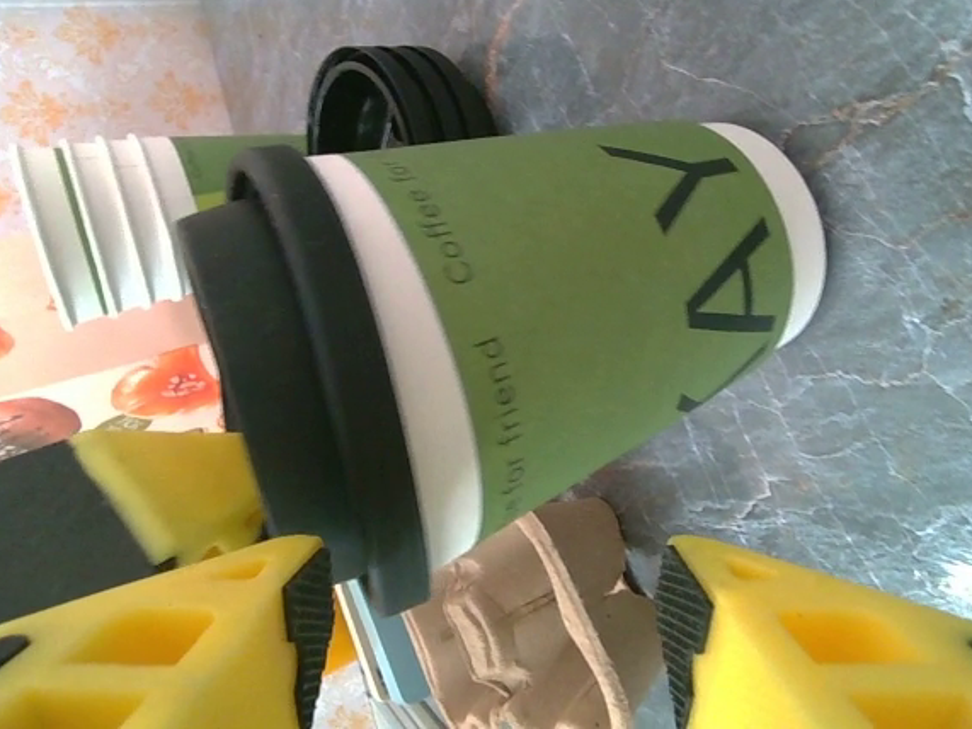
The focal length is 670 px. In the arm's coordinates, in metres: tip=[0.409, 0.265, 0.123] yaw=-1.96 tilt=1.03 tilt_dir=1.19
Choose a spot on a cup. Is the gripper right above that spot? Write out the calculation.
Cup: at (448, 327)
Going straight down, the gripper lands at: (911, 368)
Gap right in the picture ≈ -0.021 m
Gap up in the picture ≈ 0.027 m
Picture right, in the arm's axes = (cos(yaw), sin(yaw)) = (cos(-1.96), sin(-1.96)) = (-0.379, -0.925)
Picture up, in the arm's axes = (-sin(yaw), cos(yaw)) = (0.925, -0.379)
Move = gap right × picture right + gap up × picture up = -0.021 × (-0.379, -0.925) + 0.027 × (0.925, -0.379) = (0.033, 0.009) m
Goal = tip + move = (0.409, 0.265) + (0.033, 0.009) = (0.442, 0.274) m
Distance to move = √(0.033² + 0.009²) = 0.034 m
Lined up (within 0.02 m)? 0.034 ≥ 0.02, so no
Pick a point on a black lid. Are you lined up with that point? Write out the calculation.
Black lid: at (271, 261)
Going straight down, the gripper lands at: (911, 368)
Gap right in the picture ≈ -0.037 m
Gap up in the picture ≈ 0.037 m
Picture right, in the arm's axes = (cos(yaw), sin(yaw)) = (cos(-1.96), sin(-1.96)) = (-0.379, -0.925)
Picture up, in the arm's axes = (-sin(yaw), cos(yaw)) = (0.925, -0.379)
Move = gap right × picture right + gap up × picture up = -0.037 × (-0.379, -0.925) + 0.037 × (0.925, -0.379) = (0.048, 0.020) m
Goal = tip + move = (0.409, 0.265) + (0.048, 0.020) = (0.457, 0.285) m
Distance to move = √(0.048² + 0.020²) = 0.052 m
Lined up (within 0.02 m)? 0.052 ≥ 0.02, so no
